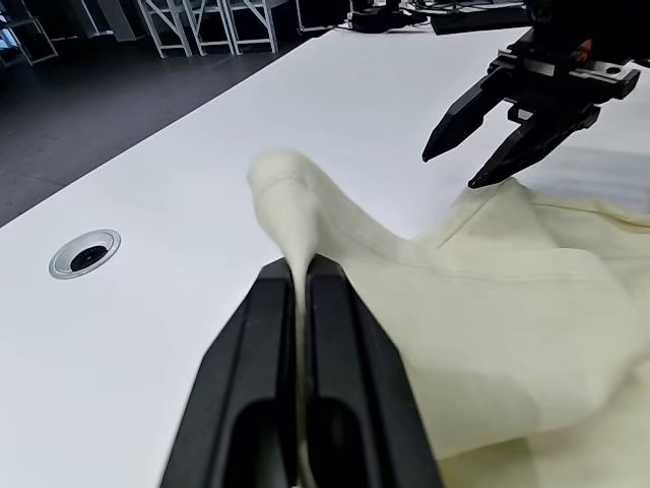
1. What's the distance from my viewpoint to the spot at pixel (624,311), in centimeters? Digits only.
14.8
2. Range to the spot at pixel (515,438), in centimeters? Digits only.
12.4
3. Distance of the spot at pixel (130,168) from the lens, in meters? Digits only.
0.404
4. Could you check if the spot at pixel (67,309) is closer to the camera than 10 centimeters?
No.
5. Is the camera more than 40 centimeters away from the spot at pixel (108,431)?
No.
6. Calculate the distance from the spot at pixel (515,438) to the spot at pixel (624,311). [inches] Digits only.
3.4
